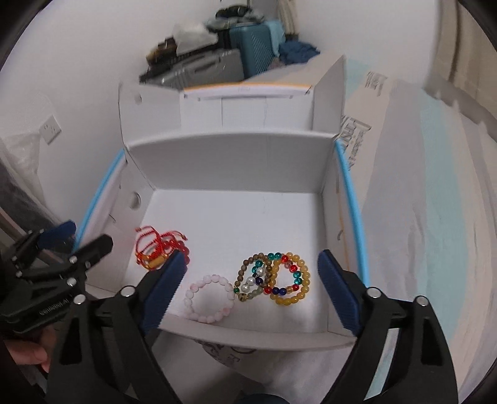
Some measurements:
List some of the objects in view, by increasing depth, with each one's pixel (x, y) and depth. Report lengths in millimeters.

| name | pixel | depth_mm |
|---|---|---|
| multicolored bead bracelet | [261, 269] | 242 |
| multicolored bead bracelet | [194, 287] | 247 |
| multicolored bead bracelet | [297, 266] | 249 |
| red string bracelet | [156, 252] | 270 |
| white cardboard box | [242, 171] | 297 |
| gray suitcase | [220, 66] | 668 |
| teal suitcase | [253, 42] | 699 |
| dark blue cloth | [293, 52] | 811 |

